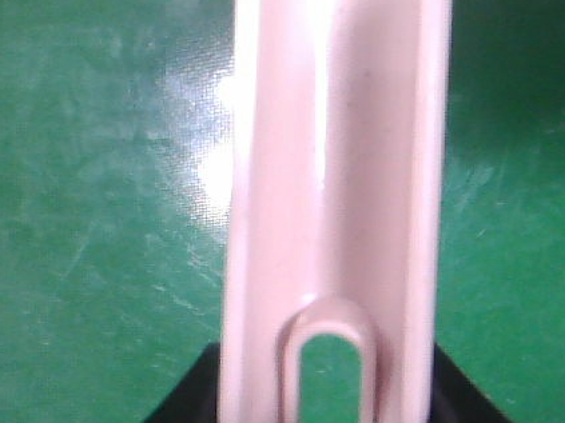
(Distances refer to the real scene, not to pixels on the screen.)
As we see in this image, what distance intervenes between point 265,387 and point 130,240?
0.462ft

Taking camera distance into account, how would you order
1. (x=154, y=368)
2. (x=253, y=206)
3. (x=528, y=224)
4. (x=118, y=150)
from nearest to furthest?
1. (x=253, y=206)
2. (x=528, y=224)
3. (x=118, y=150)
4. (x=154, y=368)

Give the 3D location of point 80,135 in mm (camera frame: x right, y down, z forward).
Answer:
(-64, -24, 216)

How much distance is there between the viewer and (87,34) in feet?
0.66

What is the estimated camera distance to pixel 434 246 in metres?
0.10

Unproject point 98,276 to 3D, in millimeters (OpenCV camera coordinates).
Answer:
(-65, 23, 237)

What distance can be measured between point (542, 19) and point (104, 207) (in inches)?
5.78

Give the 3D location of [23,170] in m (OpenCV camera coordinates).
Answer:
(-0.086, -0.014, 0.226)

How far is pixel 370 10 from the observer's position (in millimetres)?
110

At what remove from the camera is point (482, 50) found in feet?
0.59

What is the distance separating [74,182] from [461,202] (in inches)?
4.94

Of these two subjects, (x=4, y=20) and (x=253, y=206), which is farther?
(x=4, y=20)

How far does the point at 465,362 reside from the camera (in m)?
0.22

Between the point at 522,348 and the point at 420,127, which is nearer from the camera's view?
the point at 420,127

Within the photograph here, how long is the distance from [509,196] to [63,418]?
0.630 ft

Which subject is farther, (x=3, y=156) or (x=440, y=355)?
(x=3, y=156)

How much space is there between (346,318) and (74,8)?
14.0cm

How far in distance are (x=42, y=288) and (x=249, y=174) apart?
0.563ft

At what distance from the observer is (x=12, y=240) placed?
239mm

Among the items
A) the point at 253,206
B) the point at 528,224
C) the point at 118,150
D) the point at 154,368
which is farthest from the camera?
the point at 154,368

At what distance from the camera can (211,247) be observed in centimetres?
22.3

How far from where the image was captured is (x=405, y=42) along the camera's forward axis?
0.10 meters

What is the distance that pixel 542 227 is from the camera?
0.19 metres
